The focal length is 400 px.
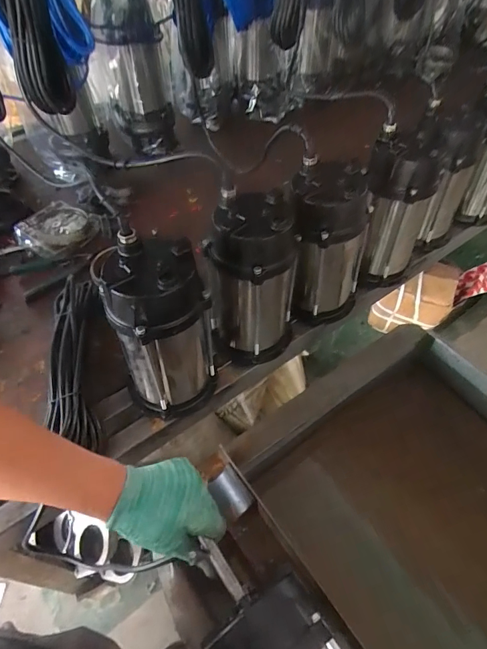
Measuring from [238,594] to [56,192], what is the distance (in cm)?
103.7

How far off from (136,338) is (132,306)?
0.047 m

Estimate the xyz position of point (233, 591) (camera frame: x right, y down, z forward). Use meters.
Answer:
(-0.010, 0.263, 0.393)

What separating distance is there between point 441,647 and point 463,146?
0.835 m

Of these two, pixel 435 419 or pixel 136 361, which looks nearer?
pixel 136 361

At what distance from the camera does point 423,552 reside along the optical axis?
71.7cm

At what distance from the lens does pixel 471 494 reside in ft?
2.372

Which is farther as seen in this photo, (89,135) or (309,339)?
(89,135)

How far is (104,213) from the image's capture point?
0.919m

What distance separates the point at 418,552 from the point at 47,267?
3.000 feet

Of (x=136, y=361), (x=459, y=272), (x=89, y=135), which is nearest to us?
(x=136, y=361)

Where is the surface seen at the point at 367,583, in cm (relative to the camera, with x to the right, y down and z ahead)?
(22.3, 46.4, 71.7)

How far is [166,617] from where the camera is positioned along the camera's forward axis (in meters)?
1.144

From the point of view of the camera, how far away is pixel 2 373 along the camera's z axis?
70.1 centimetres

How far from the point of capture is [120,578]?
997 millimetres

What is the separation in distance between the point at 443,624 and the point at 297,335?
1.765 feet

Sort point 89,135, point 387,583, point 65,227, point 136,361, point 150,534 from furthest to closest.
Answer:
point 89,135 > point 65,227 > point 387,583 > point 136,361 > point 150,534

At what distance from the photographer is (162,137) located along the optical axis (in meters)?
1.162

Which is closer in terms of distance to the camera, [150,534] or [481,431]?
[150,534]

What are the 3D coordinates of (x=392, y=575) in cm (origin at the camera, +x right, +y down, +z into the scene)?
(26.7, 45.0, 71.5)

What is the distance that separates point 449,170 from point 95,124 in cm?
84.4

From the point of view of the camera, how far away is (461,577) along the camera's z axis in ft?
2.257

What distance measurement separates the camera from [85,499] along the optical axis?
393mm
